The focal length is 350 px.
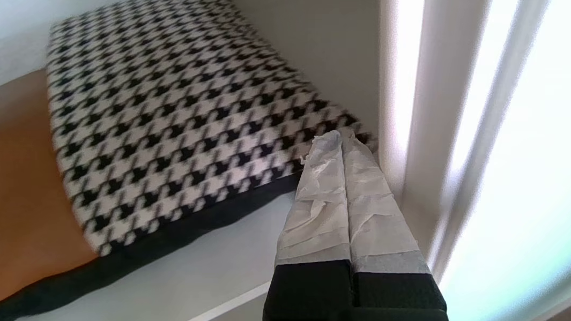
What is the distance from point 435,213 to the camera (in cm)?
16.6

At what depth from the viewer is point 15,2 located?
1.446ft

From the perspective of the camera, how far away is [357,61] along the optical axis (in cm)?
49.2

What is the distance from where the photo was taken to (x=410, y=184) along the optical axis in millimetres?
168

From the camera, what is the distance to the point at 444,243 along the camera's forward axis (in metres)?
0.180

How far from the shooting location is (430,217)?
0.171 meters

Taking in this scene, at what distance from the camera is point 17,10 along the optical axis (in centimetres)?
44.6

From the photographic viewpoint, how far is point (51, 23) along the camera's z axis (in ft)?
1.527
